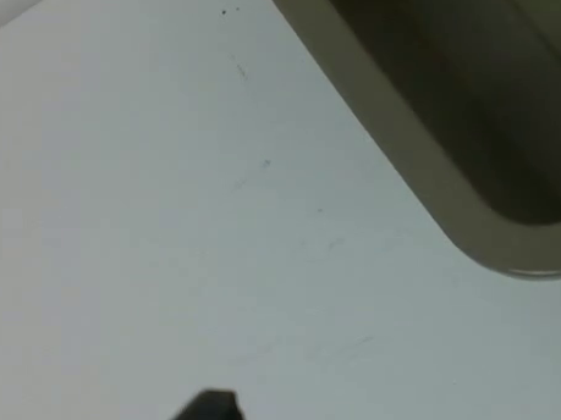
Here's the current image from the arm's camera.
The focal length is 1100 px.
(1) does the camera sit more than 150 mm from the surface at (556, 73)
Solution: Yes
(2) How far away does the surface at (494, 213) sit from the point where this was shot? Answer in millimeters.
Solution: Around 283 mm
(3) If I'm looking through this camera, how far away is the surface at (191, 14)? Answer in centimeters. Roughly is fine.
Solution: Around 45 cm
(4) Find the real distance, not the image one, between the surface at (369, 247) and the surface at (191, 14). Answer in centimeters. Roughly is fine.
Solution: Around 13 cm
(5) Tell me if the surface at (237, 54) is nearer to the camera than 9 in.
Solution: No
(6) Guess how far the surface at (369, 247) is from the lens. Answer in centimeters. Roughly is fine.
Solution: Around 39 cm
